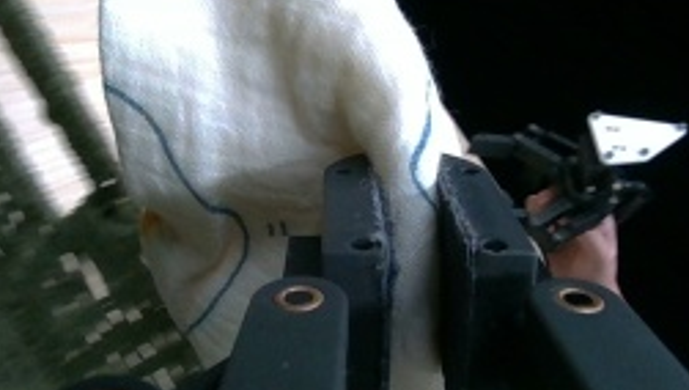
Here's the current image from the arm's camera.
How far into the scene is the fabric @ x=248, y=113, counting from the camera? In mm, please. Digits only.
110
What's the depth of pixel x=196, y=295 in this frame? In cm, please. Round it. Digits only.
13
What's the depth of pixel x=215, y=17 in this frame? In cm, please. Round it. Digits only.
11
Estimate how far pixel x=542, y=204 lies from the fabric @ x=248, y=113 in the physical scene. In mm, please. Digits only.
454
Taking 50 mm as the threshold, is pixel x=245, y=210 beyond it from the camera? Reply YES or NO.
YES
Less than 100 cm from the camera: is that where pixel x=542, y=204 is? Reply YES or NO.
YES
